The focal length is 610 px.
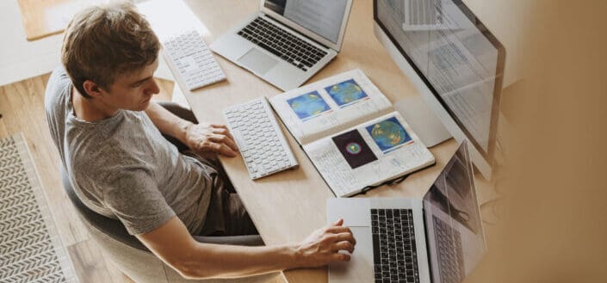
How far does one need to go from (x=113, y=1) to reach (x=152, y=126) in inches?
13.8

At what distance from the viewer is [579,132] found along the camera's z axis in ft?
0.76

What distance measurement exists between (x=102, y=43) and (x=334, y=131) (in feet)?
2.23

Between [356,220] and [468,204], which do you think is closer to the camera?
[468,204]

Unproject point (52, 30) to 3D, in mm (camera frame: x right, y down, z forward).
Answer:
(-1016, -449, 2465)

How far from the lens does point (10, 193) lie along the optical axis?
8.32 feet

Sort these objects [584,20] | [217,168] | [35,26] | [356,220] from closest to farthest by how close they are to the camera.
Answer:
[584,20], [356,220], [217,168], [35,26]

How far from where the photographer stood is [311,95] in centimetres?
177

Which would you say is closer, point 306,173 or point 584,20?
point 584,20

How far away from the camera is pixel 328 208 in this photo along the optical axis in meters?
1.52

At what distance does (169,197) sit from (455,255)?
0.73 metres

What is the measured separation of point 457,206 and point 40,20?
1993mm

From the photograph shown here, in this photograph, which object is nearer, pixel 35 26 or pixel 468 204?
pixel 468 204

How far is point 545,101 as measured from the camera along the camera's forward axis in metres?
0.23

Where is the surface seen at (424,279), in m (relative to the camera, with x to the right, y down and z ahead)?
(0.27, 0.31, 1.38)

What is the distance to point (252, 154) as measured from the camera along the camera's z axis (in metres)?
1.65

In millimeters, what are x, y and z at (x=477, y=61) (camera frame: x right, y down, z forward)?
(366, -169, 1285)

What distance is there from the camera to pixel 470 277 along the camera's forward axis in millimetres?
332

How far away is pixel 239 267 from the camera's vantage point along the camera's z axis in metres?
1.43

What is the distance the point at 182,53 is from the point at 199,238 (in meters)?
0.68

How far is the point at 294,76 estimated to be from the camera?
1.83m

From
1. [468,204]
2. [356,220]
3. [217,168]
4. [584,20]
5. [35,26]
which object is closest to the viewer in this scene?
[584,20]

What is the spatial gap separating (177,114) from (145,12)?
42cm
